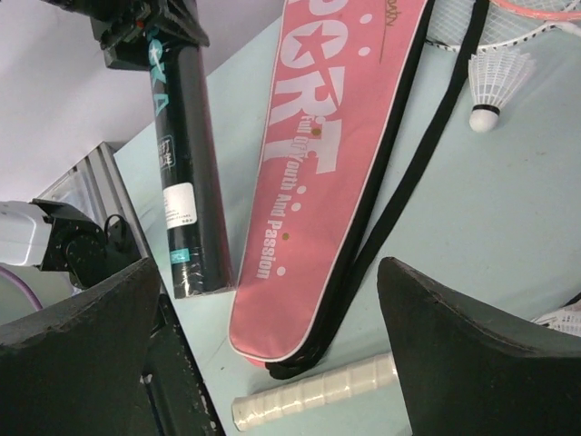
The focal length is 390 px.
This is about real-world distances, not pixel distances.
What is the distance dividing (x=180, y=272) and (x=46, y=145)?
459 millimetres

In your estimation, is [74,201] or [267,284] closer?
[267,284]

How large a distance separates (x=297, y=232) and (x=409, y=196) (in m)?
0.13

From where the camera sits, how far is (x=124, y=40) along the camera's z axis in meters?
0.40

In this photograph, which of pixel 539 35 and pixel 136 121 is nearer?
pixel 539 35

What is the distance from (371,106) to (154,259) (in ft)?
1.14

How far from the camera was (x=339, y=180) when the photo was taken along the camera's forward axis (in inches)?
17.74

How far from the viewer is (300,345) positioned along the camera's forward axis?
374 mm

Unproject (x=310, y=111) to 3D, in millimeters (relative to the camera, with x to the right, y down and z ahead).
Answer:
(25, -141, 520)

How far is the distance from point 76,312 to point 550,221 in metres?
0.40

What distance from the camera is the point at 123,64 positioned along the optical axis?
0.43 meters

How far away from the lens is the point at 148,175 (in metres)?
0.62

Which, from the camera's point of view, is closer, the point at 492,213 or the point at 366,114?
the point at 492,213

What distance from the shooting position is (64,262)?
417mm

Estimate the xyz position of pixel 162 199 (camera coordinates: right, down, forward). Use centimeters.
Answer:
(-19.3, -2.8, 57.9)

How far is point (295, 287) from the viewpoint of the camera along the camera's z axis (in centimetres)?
41.0

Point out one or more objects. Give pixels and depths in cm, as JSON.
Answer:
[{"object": "tube", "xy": [185, 163], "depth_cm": 40.3}]

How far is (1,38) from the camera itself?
0.53 m
